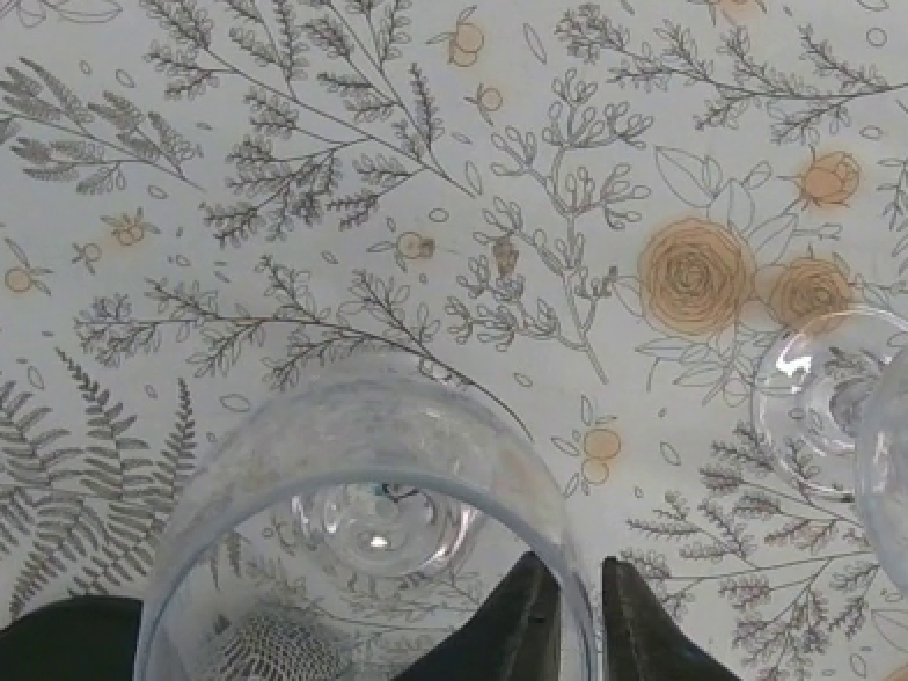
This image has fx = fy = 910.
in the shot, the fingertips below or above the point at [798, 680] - above
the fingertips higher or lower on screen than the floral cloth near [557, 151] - lower
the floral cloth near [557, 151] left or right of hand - left
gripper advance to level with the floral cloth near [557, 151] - 193 mm
